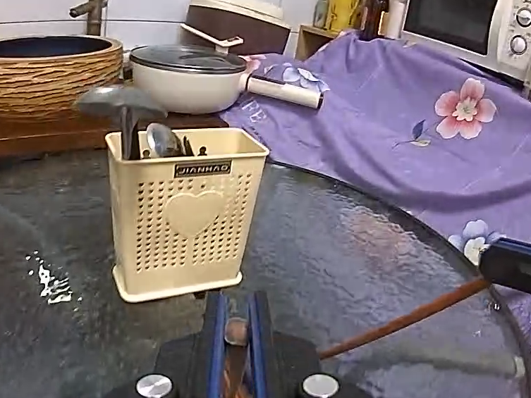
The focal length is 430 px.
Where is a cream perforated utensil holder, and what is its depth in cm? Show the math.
Location: (180, 210)
Endpoints: (112, 217), (253, 211)
Apparent size = sqrt((253 - 112)**2 + (217 - 211)**2) = 141 px
True size ~ 13.9 cm
Distance from the camera = focal length * true size / apparent size = 430 * 13.9 / 141 = 42.4 cm
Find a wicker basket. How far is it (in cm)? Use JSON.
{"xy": [15, 77], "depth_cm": 75.3}
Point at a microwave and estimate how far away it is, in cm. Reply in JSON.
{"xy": [489, 23], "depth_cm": 94.1}
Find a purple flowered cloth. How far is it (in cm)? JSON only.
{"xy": [411, 125], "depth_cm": 103.4}
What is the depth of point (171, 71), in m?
0.90
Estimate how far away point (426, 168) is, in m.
0.91
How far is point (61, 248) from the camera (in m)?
0.49
